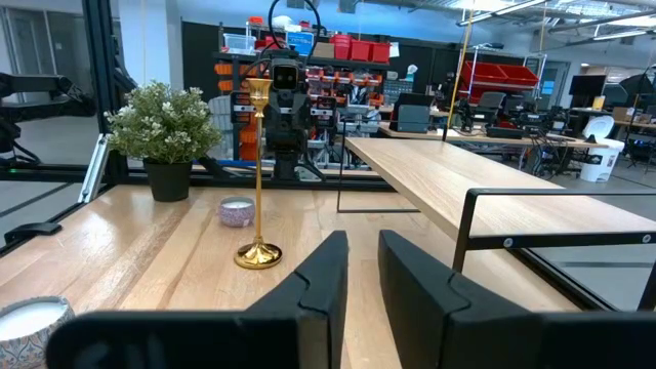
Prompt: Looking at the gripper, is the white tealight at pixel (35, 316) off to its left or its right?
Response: left

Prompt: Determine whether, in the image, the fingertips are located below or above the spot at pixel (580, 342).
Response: above

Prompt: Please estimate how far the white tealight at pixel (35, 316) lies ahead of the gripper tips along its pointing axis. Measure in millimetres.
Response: 133

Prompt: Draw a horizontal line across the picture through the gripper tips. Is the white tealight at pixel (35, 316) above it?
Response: no

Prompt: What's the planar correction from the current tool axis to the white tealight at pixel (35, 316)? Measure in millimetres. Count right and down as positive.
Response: (-269, 153)

